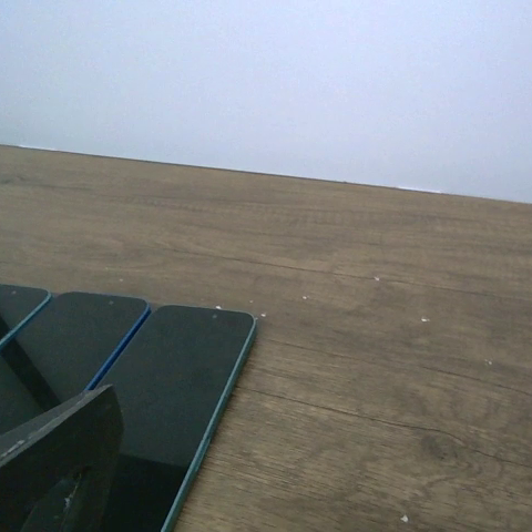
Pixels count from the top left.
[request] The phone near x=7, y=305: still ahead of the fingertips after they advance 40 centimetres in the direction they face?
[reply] No
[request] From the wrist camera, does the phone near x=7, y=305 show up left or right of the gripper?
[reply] left
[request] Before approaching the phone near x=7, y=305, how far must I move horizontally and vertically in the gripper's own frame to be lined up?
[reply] Left: 21.9 centimetres; down: 7.2 centimetres
